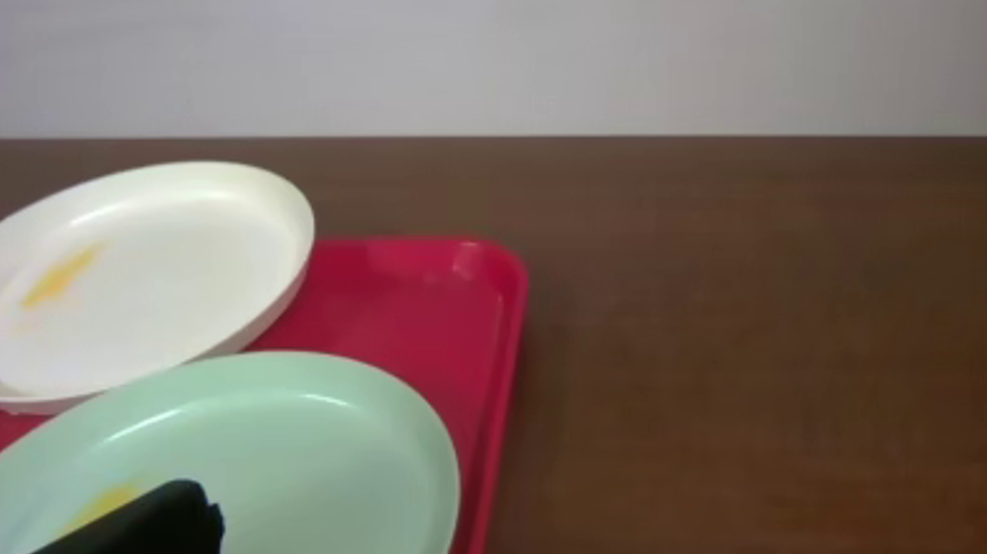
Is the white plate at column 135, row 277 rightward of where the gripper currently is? No
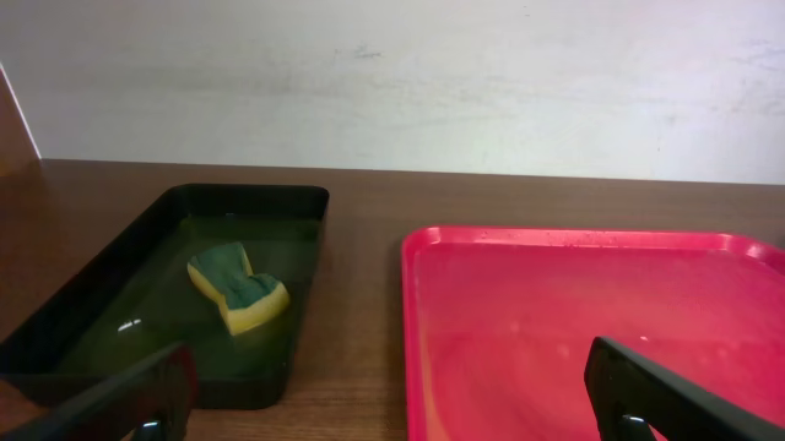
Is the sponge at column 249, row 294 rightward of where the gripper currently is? No
